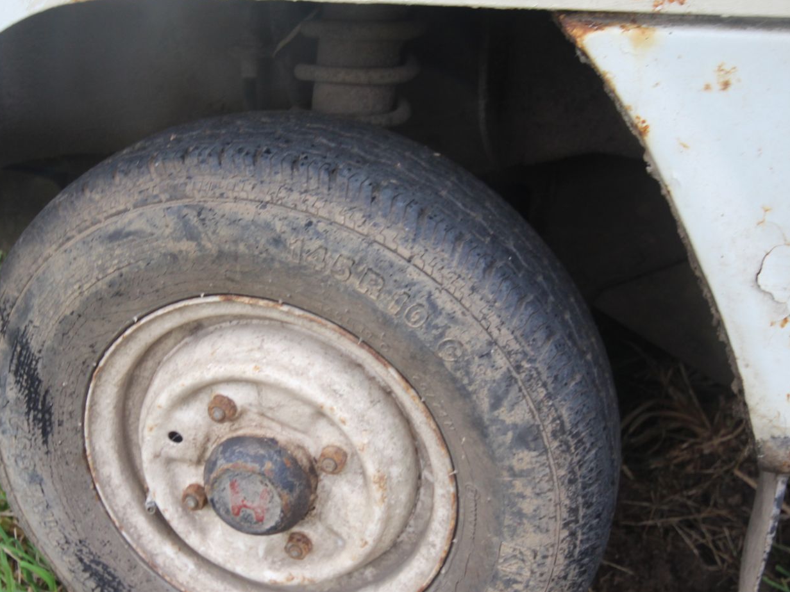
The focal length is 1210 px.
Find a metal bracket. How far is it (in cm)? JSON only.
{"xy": [757, 557], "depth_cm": 81.4}
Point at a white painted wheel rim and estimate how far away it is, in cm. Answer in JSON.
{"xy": [299, 411], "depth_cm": 87.1}
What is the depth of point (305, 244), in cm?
78.3
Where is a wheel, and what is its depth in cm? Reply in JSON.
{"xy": [302, 407], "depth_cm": 86.8}
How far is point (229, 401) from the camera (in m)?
0.878
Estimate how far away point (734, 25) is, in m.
0.649
